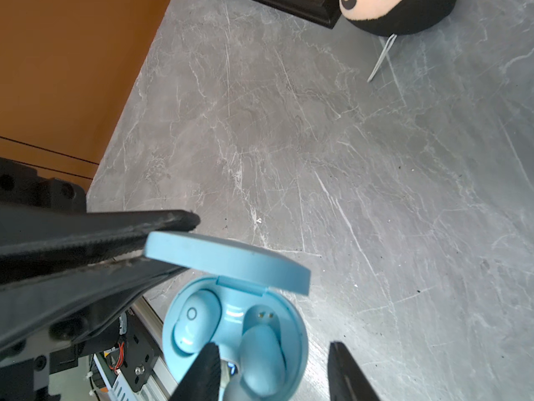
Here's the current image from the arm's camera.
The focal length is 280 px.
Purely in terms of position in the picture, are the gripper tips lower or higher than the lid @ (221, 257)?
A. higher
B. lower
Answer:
B
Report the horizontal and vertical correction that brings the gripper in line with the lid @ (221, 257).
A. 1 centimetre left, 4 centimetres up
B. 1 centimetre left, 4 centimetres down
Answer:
A
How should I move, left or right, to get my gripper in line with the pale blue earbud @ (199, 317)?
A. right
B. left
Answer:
B
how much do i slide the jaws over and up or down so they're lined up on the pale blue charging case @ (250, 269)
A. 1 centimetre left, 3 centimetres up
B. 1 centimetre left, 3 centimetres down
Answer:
A
